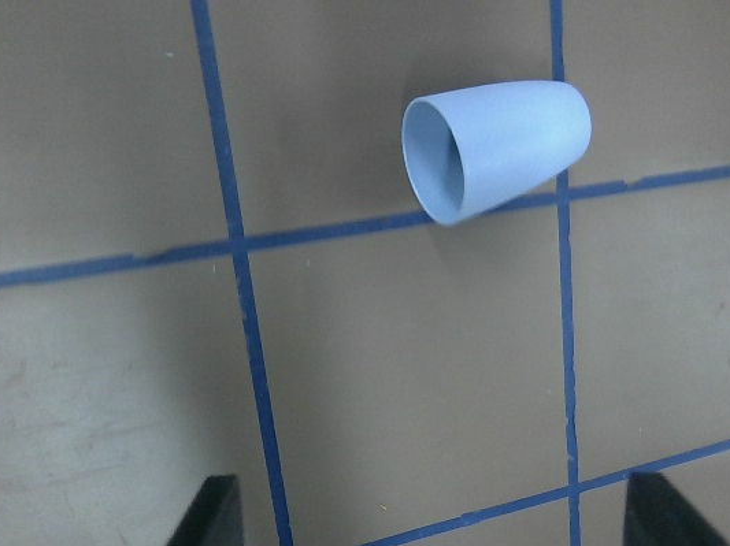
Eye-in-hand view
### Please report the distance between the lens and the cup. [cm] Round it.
Approximately 38 cm

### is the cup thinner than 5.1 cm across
Nope

